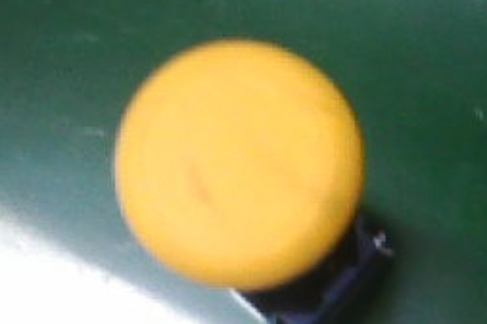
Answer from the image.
From this photo, how wide is the yellow button (centimeters)? 3.6 cm.
Tell me the distance from the viewpoint to the yellow button. [centimeters] 12.8 cm.
